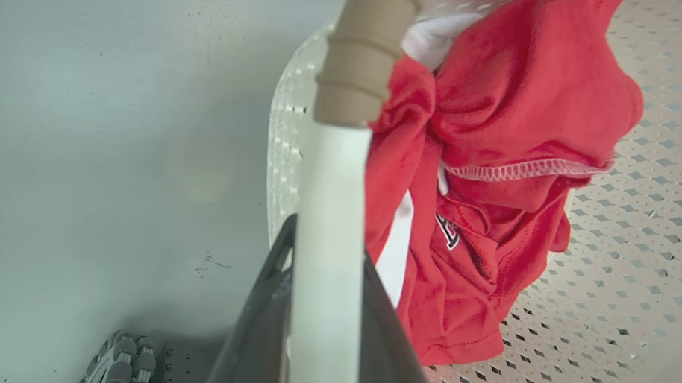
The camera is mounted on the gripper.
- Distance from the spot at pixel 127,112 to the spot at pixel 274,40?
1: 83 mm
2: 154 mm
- 2
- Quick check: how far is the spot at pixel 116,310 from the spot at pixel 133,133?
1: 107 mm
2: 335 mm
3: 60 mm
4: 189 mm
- 4
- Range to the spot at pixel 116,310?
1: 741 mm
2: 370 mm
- 2
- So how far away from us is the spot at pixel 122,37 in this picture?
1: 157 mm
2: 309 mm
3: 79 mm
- 2
